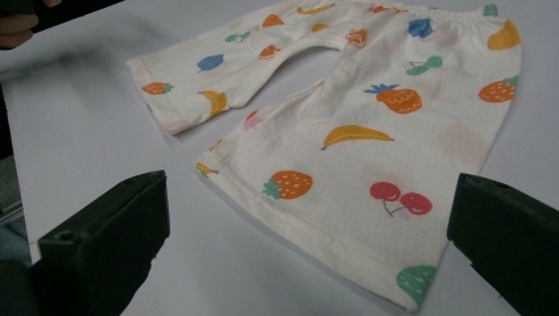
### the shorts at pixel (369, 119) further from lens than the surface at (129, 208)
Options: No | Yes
Yes

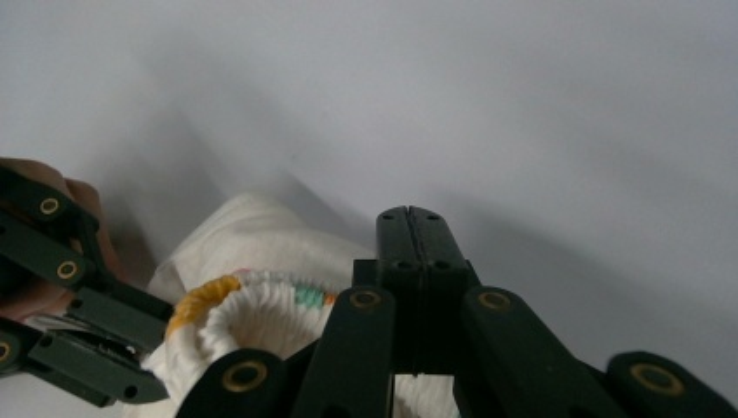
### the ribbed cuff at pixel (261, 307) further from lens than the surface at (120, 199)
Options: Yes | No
No

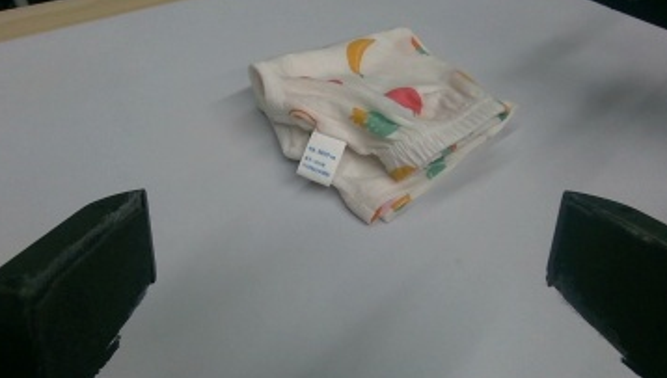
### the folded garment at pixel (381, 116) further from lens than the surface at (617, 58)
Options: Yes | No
No

